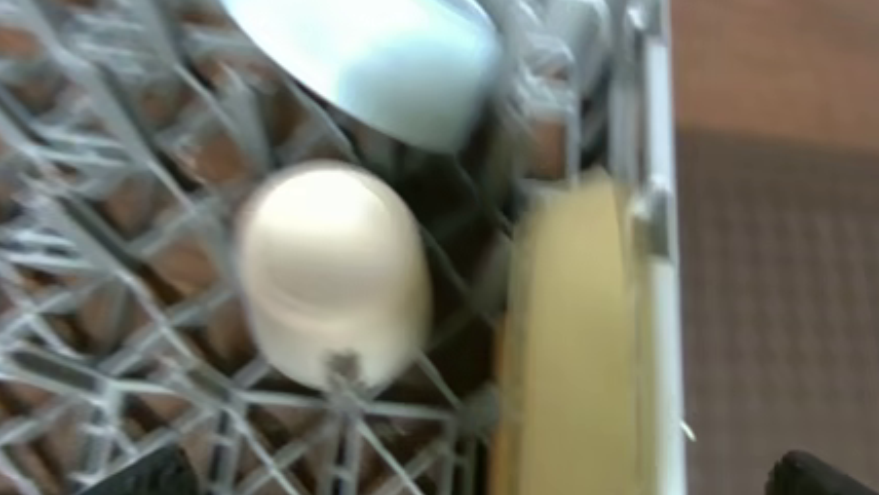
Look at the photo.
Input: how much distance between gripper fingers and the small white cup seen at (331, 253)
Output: 12.8 cm
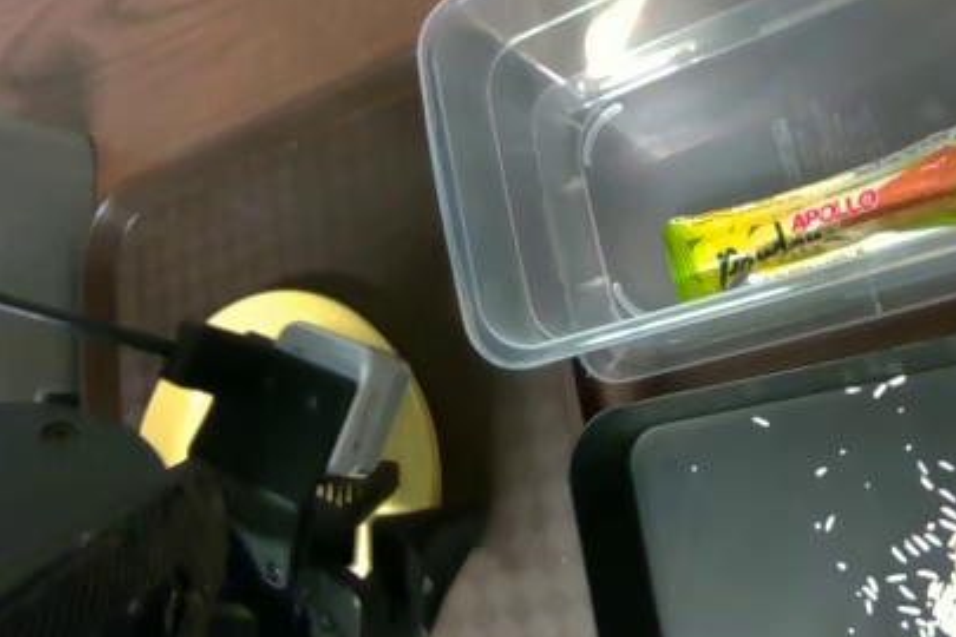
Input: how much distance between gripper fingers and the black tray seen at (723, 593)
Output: 22.7 cm
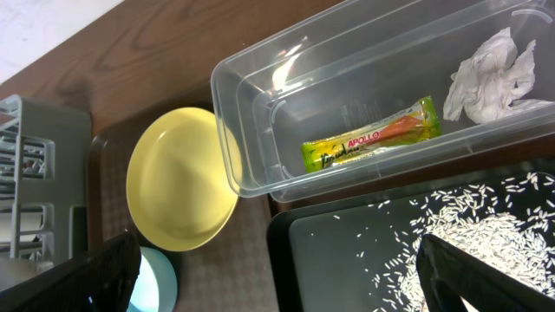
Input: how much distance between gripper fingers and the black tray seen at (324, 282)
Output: 22.7 cm
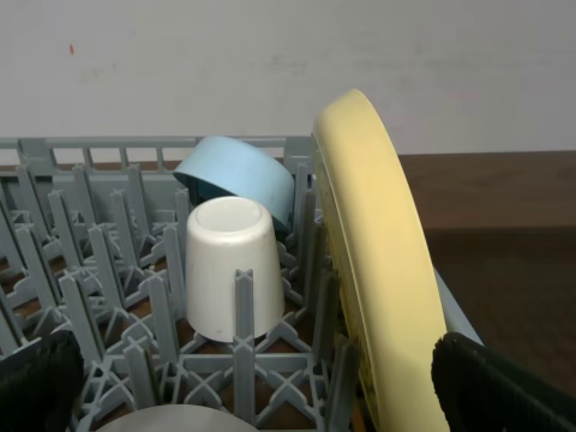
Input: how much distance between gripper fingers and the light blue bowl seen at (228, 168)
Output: 23.6 cm
